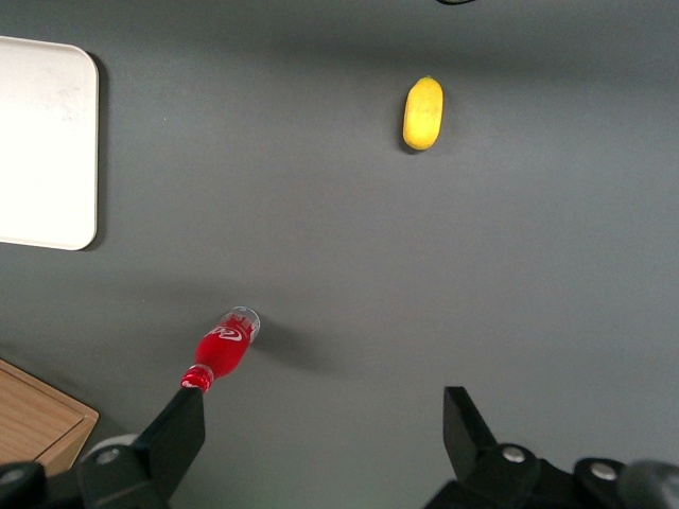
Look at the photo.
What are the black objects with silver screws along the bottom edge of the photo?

The gripper's fingers

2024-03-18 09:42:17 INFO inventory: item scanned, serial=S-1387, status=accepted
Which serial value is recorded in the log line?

The recorded serial value is S-1387.

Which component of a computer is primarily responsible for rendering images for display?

The graphics processing unit (GPU)

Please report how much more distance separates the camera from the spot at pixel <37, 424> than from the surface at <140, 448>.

approximately 441 mm

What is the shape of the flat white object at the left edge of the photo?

It appears to be rectangular with rounded corners.

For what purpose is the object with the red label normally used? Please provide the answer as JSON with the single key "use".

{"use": "holding a beverage"}

